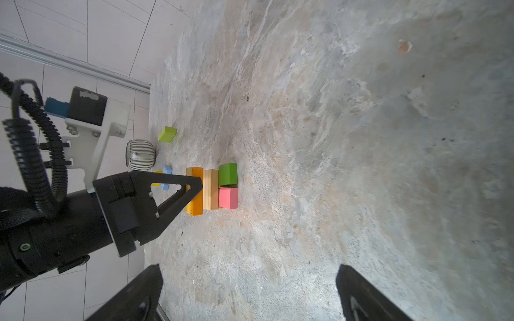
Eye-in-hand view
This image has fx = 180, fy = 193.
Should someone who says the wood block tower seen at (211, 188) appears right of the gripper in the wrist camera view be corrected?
Yes
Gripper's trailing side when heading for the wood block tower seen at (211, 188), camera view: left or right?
Right
